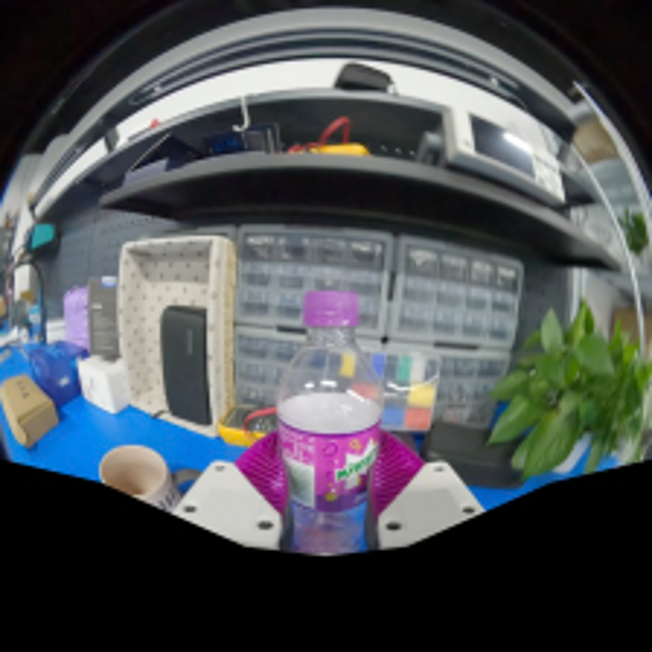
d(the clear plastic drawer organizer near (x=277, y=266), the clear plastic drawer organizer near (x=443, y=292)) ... 29.6cm
